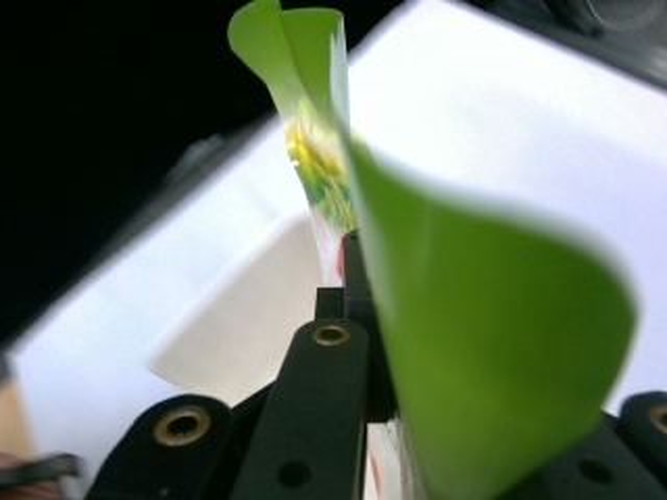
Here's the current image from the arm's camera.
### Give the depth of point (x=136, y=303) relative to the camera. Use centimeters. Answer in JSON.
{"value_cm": 38.2}

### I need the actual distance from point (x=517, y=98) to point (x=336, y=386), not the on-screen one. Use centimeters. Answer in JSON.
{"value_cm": 33.6}

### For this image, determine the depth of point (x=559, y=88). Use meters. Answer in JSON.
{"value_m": 0.326}

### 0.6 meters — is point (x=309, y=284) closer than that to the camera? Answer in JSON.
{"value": true}

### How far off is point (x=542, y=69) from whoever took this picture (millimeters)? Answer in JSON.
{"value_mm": 339}

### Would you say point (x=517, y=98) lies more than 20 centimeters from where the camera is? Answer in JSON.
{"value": true}

